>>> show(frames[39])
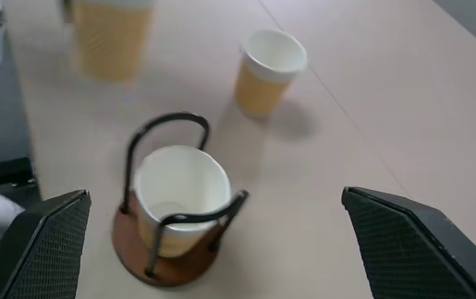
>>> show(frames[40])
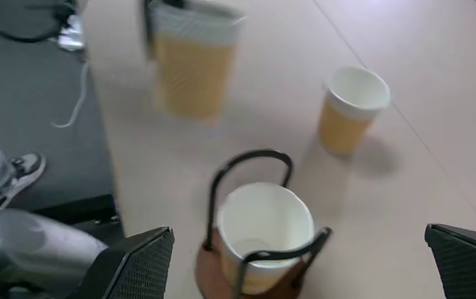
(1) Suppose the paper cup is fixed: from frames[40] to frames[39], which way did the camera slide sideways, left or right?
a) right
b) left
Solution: a
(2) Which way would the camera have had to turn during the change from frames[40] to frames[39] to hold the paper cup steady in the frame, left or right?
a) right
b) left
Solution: b
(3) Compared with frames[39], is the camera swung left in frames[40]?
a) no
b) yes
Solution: b
